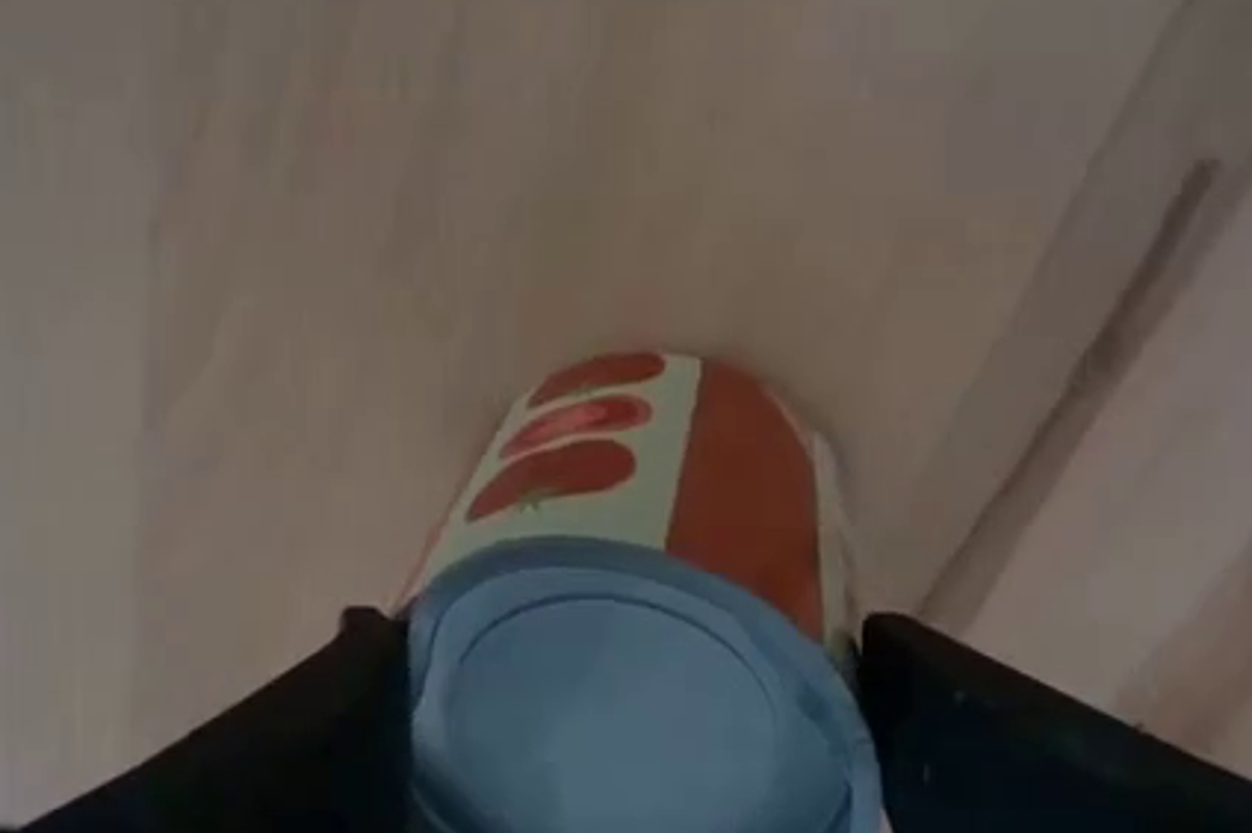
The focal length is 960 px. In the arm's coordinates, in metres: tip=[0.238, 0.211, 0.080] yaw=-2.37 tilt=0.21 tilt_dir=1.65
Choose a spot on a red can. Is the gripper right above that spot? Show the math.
Red can: pixel (642, 710)
Going straight down, the gripper lands at: (662, 667)
Offset right in the image ~ -0.003 m
Offset up in the image ~ -0.004 m
Image right, in the arm's axes = (cos(yaw), sin(yaw)) = (cos(-2.37), sin(-2.37)) = (-0.717, -0.697)
Image up, in the arm's axes = (-sin(yaw), cos(yaw)) = (0.697, -0.717)
Move = offset right * image right + offset up * image up = -0.003 * (-0.717, -0.697) + (-0.004) * (0.697, -0.717) = (-0.001, 0.005) m
Goal = tip + move = (0.238, 0.211) + (-0.001, 0.005) = (0.237, 0.216) m
Distance to move = sqrt((-0.001)**2 + 0.005**2) = 0.005 m
Lined up (within 0.02 m)? 0.005 < 0.02, so yes
